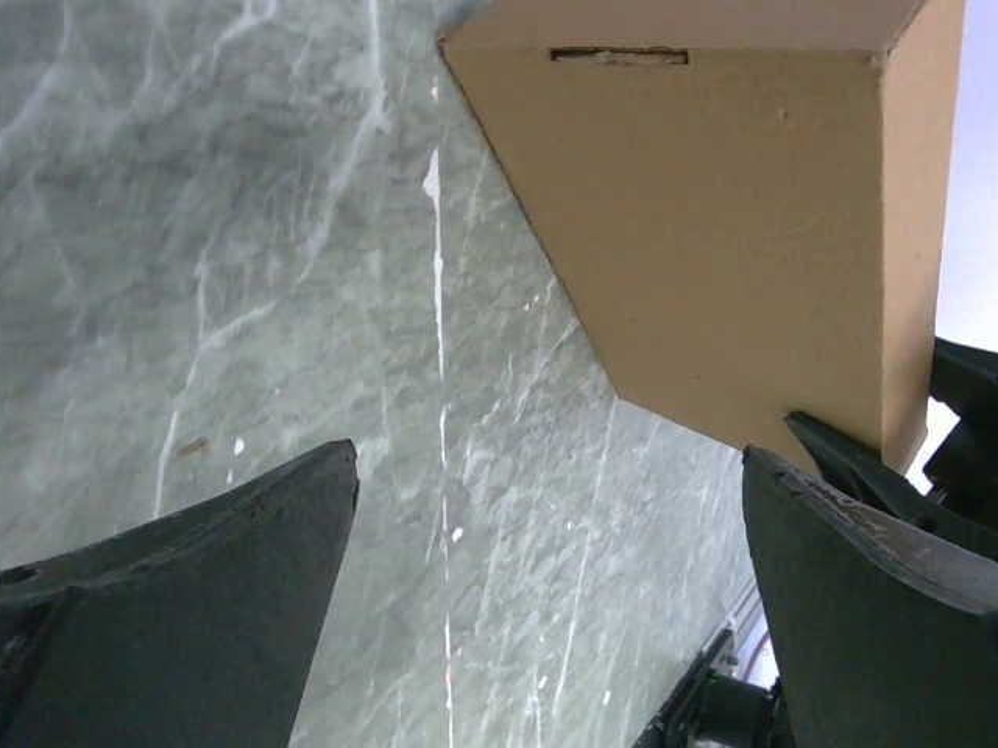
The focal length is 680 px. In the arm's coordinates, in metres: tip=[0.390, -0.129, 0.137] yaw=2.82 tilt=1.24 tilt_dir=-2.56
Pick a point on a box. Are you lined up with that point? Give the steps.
Box: pixel (719, 133)
Where the gripper would land if lowered straight down: (210, 420)
Error right in the image ≈ 0.101 m
Error up in the image ≈ 0.097 m
Image right, in the arm's axes = (cos(yaw), sin(yaw)) = (cos(2.82), sin(2.82)) = (-0.949, 0.316)
Image up, in the arm's axes = (-sin(yaw), cos(yaw)) = (-0.316, -0.949)
Move = error right × image right + error up × image up = 0.101 × (-0.949, 0.316) + 0.097 × (-0.316, -0.949) = (-0.127, -0.060) m
New position = tip + move = (0.390, -0.129) + (-0.127, -0.060) = (0.263, -0.189) m
Length of the move = √((-0.127)² + (-0.060)²) = 0.140 m
Lined up (within 0.02 m)? 0.140 ≥ 0.02, so no
